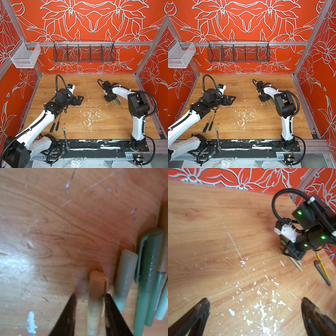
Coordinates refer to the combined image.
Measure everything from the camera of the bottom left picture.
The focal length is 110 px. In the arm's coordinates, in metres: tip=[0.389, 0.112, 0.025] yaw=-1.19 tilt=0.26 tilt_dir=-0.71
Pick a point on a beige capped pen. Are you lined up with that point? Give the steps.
Beige capped pen: at (95, 286)
Spot straight below the gripper: (89, 300)
Error right in the picture ≈ 0.005 m
Error up in the picture ≈ 0.014 m
Picture right, in the arm's axes = (cos(yaw), sin(yaw)) = (cos(-1.19), sin(-1.19)) = (0.372, -0.928)
Picture up, in the arm's axes = (-sin(yaw), cos(yaw)) = (0.928, 0.372)
Move = error right · picture right + error up · picture up = 0.005 · (0.372, -0.928) + 0.014 · (0.928, 0.372) = (0.015, 0.001) m
Target = tip + move = (0.389, 0.112) + (0.015, 0.001) = (0.404, 0.113) m
Distance to move = √(0.015² + 0.001²) = 0.015 m
Lined up (within 0.02 m)? 0.015 < 0.02, so yes
